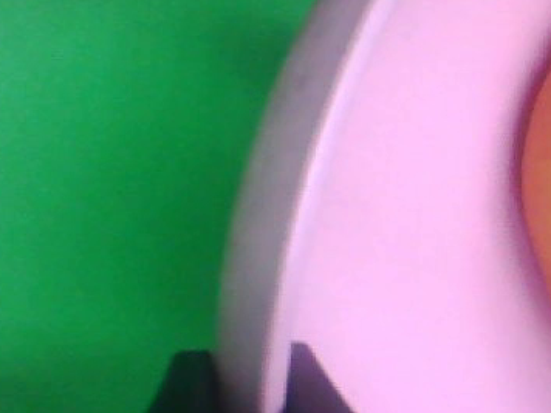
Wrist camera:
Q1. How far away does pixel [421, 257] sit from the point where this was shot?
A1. Around 15.5 centimeters.

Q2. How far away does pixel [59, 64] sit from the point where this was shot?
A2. Around 22.0 centimeters.

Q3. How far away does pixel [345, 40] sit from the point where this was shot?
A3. Around 10.9 centimeters.

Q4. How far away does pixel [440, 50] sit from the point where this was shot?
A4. Around 14.6 centimeters.

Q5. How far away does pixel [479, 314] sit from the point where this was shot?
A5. Around 16.6 centimeters.

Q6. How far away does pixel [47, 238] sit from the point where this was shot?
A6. Around 22.4 centimeters.

